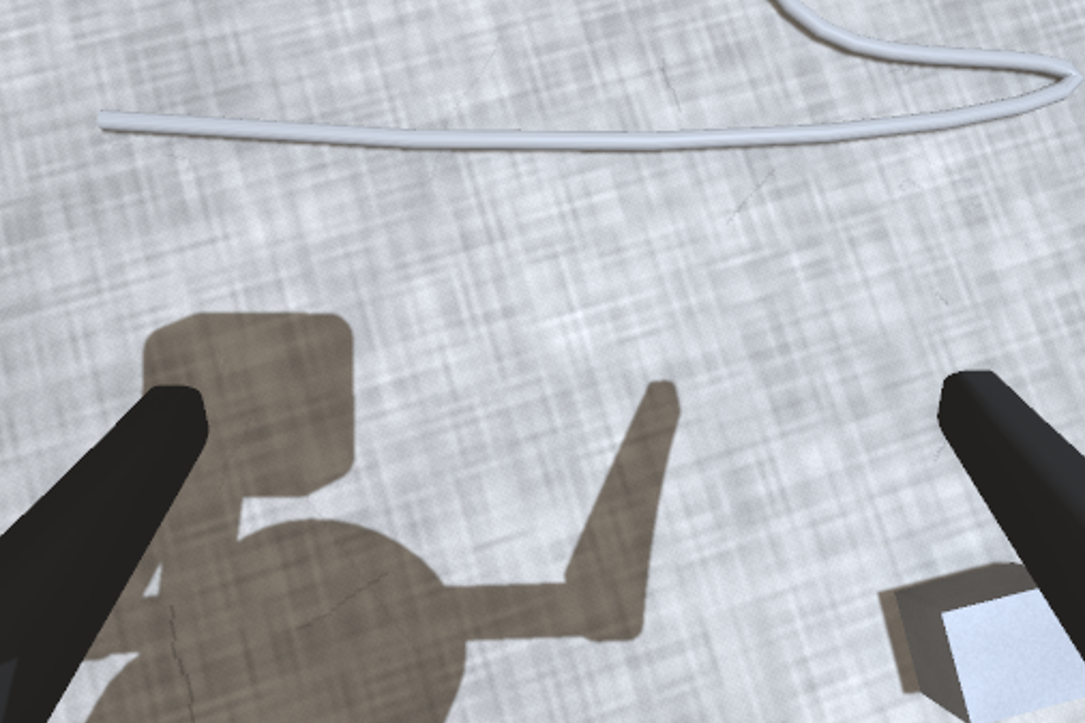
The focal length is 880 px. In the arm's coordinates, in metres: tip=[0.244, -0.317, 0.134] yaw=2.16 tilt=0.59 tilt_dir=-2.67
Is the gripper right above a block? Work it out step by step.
Block: pixel (991, 646)
Where the gripper would land: (541, 409)
Offset right in the image ≈ 0.094 m
Offset up in the image ≈ -0.051 m
Image right, in the arm's axes = (cos(yaw), sin(yaw)) = (cos(2.16), sin(2.16)) = (-0.556, 0.831)
Image up, in the arm's axes = (-sin(yaw), cos(yaw)) = (-0.831, -0.556)
Move = offset right × image right + offset up × image up = 0.094 × (-0.556, 0.831) + (-0.051) × (-0.831, -0.556) = (-0.010, 0.106) m
Goal = tip + move = (0.244, -0.317) + (-0.010, 0.106) = (0.234, -0.211) m
Length of the move = √((-0.010)² + 0.106²) = 0.106 m
Lined up (within 0.02 m)? 0.106 ≥ 0.02, so no
